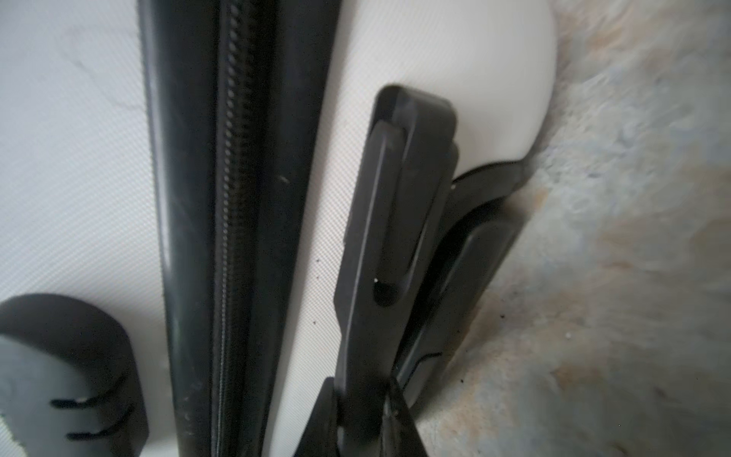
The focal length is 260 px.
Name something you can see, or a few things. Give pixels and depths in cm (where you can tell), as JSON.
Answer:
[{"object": "black handle", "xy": [395, 198], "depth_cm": 5.9}, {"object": "zipper band", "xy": [233, 198]}]

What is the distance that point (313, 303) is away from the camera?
89 mm

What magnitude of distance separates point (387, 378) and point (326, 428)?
0.022 meters

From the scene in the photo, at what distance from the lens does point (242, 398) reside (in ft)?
0.326

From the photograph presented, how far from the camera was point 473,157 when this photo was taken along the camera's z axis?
0.076 m

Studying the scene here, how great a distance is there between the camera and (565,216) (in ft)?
0.286

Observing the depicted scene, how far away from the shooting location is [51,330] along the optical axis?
0.064 m

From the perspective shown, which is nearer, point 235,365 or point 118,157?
point 118,157

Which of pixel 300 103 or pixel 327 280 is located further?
pixel 327 280

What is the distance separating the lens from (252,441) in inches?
4.46

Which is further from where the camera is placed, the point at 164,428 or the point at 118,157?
the point at 164,428

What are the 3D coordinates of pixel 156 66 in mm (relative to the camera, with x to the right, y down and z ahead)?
(-38, -33, 50)

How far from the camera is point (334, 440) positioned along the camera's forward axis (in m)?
0.065

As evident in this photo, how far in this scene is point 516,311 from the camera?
0.101m

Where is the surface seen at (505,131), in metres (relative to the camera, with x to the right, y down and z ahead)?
(0.046, -0.032, 0.077)

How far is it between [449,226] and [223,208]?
0.214 ft

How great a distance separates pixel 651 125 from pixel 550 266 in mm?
44

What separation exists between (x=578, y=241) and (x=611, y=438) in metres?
0.052
